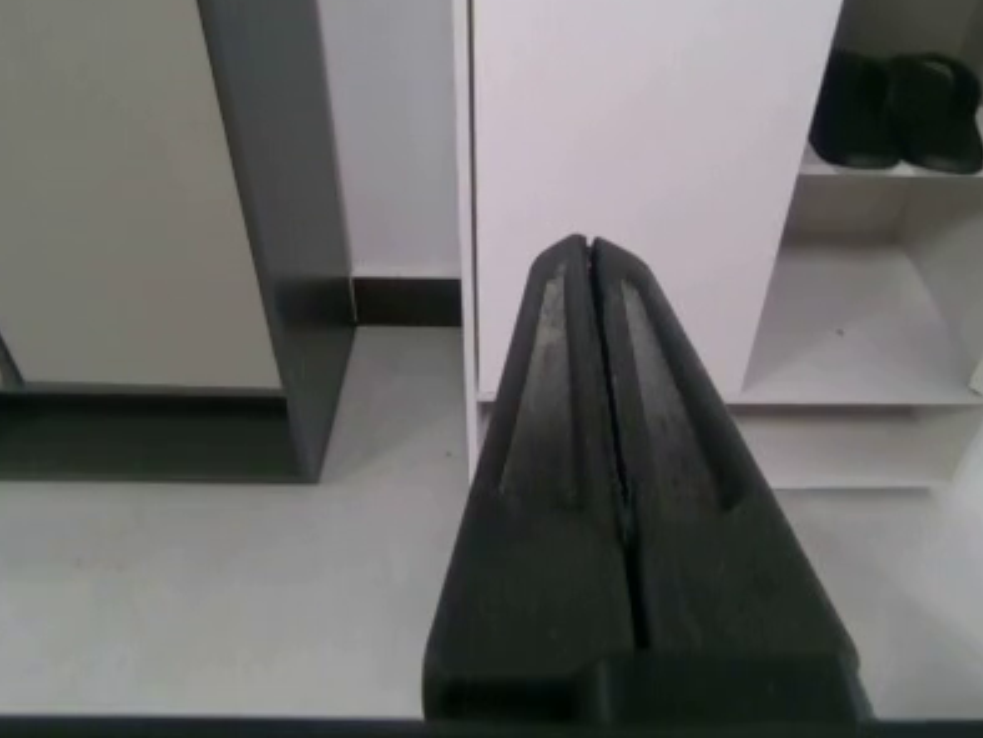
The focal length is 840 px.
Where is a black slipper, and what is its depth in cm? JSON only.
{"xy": [934, 88], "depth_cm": 71.1}
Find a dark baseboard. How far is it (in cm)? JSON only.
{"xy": [395, 300], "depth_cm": 99.1}
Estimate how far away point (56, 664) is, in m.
0.70
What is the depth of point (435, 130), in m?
0.86
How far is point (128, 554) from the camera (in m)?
0.77
